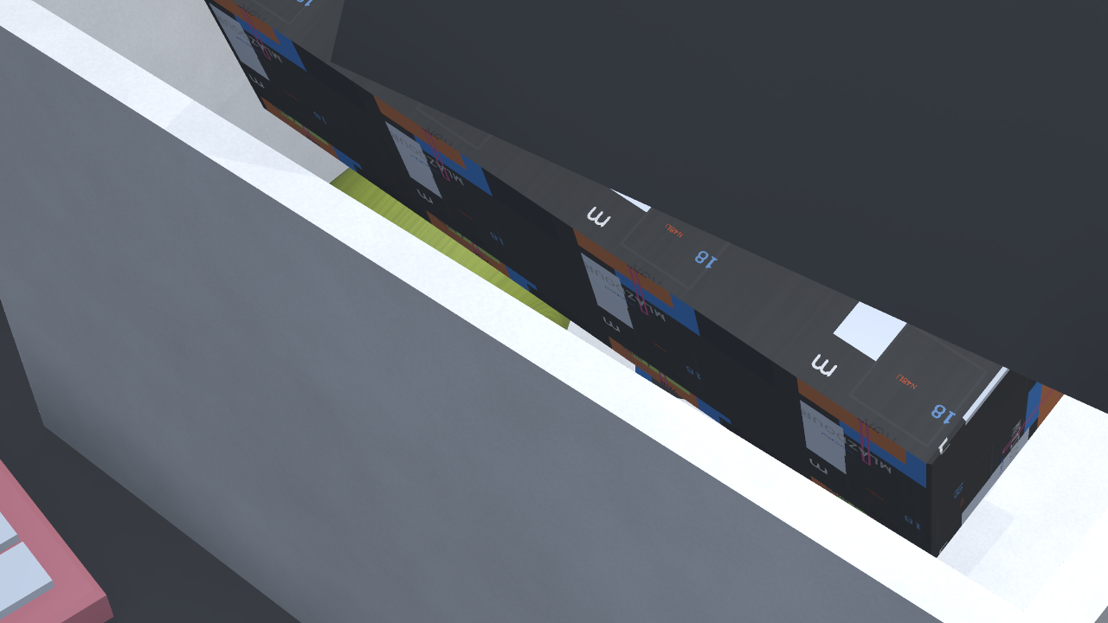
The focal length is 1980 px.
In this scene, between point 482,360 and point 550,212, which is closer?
point 482,360

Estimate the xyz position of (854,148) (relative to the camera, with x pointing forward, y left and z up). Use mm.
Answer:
(378, -57, 31)

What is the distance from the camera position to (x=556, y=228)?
1.428ft

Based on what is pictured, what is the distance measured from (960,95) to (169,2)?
0.231 m

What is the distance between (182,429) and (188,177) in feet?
0.353

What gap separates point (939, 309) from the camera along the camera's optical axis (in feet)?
1.273

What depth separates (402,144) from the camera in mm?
466

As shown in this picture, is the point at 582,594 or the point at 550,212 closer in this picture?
the point at 582,594

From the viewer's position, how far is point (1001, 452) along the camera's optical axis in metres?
0.436

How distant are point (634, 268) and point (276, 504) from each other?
12.0 centimetres

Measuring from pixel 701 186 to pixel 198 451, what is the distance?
0.169 metres

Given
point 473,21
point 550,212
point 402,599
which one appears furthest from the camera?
point 402,599

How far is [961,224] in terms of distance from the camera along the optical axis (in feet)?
1.239

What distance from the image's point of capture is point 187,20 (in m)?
0.521

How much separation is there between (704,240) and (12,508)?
0.222 meters

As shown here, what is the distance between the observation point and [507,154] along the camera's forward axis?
43.8 cm

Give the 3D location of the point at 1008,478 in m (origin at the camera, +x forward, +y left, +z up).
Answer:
(0.545, -0.125, -0.046)

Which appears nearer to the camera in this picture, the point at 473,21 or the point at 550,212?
the point at 473,21

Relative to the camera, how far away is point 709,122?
1.269 ft

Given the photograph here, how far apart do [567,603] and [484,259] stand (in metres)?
0.117

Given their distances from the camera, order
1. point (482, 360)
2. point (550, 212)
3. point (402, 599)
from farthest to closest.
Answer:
1. point (402, 599)
2. point (550, 212)
3. point (482, 360)

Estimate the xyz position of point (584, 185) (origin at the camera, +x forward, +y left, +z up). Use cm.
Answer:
(43.1, -0.7, 2.7)

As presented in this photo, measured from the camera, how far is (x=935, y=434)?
0.392m
